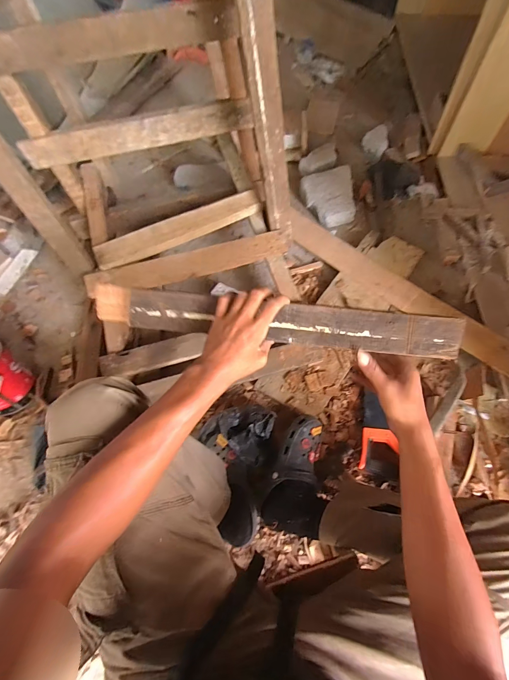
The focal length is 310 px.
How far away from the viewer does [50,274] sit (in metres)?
1.141

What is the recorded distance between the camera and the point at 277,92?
65.0cm

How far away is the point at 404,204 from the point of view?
1.060 m

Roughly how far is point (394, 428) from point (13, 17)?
1.244 metres

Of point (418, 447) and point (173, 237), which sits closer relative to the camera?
point (418, 447)

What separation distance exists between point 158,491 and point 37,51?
89.8cm

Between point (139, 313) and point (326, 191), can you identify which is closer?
point (139, 313)

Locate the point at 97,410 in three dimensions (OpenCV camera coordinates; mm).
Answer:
(-183, 88, 389)

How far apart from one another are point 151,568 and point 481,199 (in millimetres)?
1293

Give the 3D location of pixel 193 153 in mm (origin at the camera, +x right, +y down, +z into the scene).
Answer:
(-216, -706, 1298)

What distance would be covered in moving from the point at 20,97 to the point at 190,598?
1.020 metres

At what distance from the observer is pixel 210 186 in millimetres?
1229

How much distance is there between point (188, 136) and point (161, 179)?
1.571 feet

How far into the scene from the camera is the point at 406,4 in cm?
151.5

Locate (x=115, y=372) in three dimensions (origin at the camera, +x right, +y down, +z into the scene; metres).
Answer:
(-0.332, 0.089, 0.805)

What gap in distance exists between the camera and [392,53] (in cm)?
145.3

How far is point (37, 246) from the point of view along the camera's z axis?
1178mm

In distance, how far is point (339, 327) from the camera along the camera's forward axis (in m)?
0.434

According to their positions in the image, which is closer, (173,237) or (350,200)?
(173,237)

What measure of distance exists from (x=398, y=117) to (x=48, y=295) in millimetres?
1460

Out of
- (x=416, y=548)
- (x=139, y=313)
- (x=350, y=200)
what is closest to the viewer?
(x=416, y=548)

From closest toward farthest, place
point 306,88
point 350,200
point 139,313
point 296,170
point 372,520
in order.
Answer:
point 139,313 < point 372,520 < point 350,200 < point 296,170 < point 306,88

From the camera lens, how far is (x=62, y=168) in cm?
87.4
